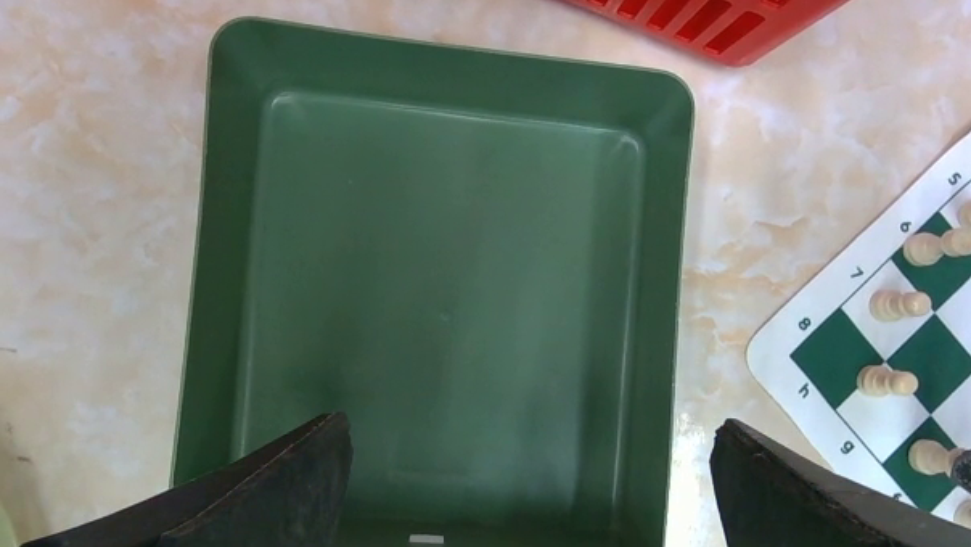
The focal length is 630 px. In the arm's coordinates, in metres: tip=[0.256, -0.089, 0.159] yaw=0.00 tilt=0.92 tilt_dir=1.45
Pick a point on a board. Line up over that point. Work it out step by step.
Board: at (966, 353)
Going straight down, the gripper lands at: (485, 409)
Gap right in the picture: about 0.247 m
Gap up in the picture: about 0.026 m
Picture right, in the arm's axes = (cos(yaw), sin(yaw)) = (cos(0.00), sin(0.00)) = (1.000, 0.000)
Picture up, in the arm's axes = (-sin(yaw), cos(yaw)) = (0.000, 1.000)
Move = gap right * picture right + gap up * picture up = 0.247 * (1.000, 0.000) + 0.026 * (0.000, 1.000) = (0.247, 0.026) m
Target = tip + move = (0.256, -0.089) + (0.247, 0.026) = (0.503, -0.063) m
Distance to move = sqrt(0.247^2 + 0.026^2) = 0.248 m
Lined up already (within 0.02 m)? 0.248 >= 0.02, so no
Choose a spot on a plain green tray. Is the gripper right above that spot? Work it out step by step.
Plain green tray: at (441, 237)
Going straight down, the gripper lands at: (485, 409)
Gap right in the picture: about -0.020 m
Gap up in the picture: about 0.080 m
Picture right, in the arm's axes = (cos(yaw), sin(yaw)) = (cos(0.00), sin(0.00)) = (1.000, 0.000)
Picture up, in the arm's axes = (-sin(yaw), cos(yaw)) = (0.000, 1.000)
Move = gap right * picture right + gap up * picture up = -0.020 * (1.000, 0.000) + 0.080 * (0.000, 1.000) = (-0.020, 0.080) m
Target = tip + move = (0.256, -0.089) + (-0.020, 0.080) = (0.236, -0.009) m
Distance to move = sqrt((-0.020)^2 + 0.080^2) = 0.082 m
Lined up (within 0.02 m)? 0.082 >= 0.02, so no
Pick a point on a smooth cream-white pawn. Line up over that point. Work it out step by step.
Smooth cream-white pawn: at (923, 248)
Going straight down, the gripper lands at: (485, 409)
Gap right in the picture: about 0.215 m
Gap up in the picture: about 0.077 m
Picture right, in the arm's axes = (cos(yaw), sin(yaw)) = (cos(0.00), sin(0.00)) = (1.000, 0.000)
Picture up, in the arm's axes = (-sin(yaw), cos(yaw)) = (0.000, 1.000)
Move = gap right * picture right + gap up * picture up = 0.215 * (1.000, 0.000) + 0.077 * (0.000, 1.000) = (0.215, 0.077) m
Target = tip + move = (0.256, -0.089) + (0.215, 0.077) = (0.471, -0.012) m
Distance to move = sqrt(0.215^2 + 0.077^2) = 0.228 m
Lined up already (within 0.02 m)? 0.228 >= 0.02, so no
